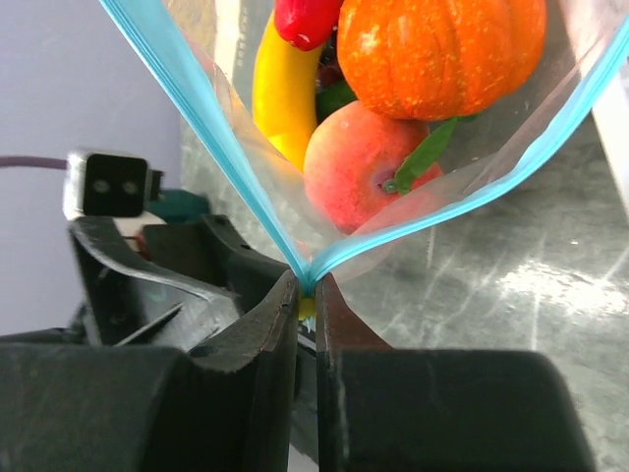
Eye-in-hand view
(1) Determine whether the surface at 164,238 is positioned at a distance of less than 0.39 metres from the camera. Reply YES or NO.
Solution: YES.
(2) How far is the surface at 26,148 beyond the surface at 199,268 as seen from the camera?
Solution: About 0.31 metres.
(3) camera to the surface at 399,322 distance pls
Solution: About 0.32 metres.
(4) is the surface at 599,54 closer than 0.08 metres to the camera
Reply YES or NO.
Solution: NO.
